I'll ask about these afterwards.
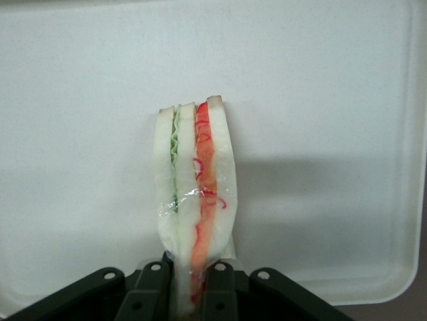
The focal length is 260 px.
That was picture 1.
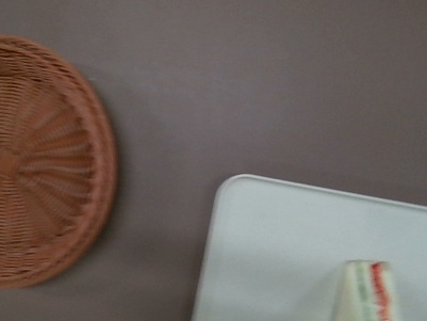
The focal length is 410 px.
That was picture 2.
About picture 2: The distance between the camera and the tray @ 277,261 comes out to five hundred ten millimetres.
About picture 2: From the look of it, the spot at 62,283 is five hundred ten millimetres from the camera.
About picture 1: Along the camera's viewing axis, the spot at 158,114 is one hundred eighty-nine millimetres out.
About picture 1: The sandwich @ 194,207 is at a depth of one hundred thirty-three millimetres.
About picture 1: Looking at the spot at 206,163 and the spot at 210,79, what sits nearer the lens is the spot at 206,163.
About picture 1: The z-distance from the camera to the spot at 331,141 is two hundred twelve millimetres.
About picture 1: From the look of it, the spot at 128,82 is two hundred five millimetres from the camera.
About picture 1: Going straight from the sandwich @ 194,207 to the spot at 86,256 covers one hundred fifty-eight millimetres.
